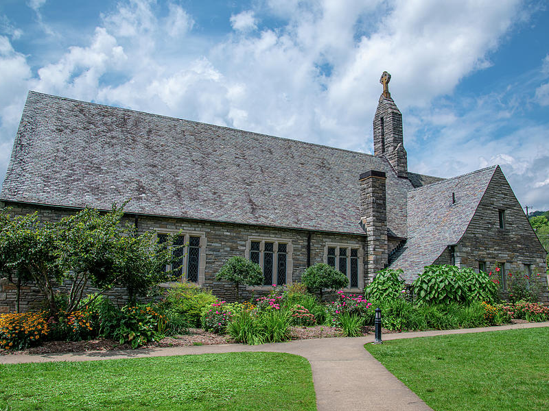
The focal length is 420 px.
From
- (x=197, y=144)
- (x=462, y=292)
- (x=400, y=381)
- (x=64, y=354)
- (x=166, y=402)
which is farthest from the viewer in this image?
(x=197, y=144)

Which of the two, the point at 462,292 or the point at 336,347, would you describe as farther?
the point at 462,292

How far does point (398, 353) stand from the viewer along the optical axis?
9957 mm

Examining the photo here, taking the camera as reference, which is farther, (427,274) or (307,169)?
(307,169)

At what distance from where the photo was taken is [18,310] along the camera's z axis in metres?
11.9

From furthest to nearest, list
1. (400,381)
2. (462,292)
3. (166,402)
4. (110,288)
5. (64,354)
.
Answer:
(462,292) → (110,288) → (64,354) → (400,381) → (166,402)

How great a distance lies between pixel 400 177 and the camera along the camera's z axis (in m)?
26.6

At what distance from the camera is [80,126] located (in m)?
19.1

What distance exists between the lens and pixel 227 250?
56.9 ft

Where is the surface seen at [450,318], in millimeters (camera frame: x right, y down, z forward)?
(6191, 3993, 14881)

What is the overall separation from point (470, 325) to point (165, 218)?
39.0ft

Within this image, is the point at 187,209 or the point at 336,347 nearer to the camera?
the point at 336,347

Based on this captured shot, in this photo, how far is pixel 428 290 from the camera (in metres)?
16.1

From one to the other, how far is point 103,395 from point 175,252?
10.4 meters

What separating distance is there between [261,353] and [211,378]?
2.67m

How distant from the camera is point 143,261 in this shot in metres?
12.5

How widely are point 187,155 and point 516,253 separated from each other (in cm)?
1599

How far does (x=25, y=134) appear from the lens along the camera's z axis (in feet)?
56.9

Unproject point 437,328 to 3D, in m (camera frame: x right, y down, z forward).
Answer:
(5.66, 4.28, 14.70)

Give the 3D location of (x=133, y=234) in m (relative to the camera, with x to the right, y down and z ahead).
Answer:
(-4.38, 0.91, 13.22)

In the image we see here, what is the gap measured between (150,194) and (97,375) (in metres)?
9.92

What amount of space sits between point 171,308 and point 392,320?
298 inches

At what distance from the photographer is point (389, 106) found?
1099 inches
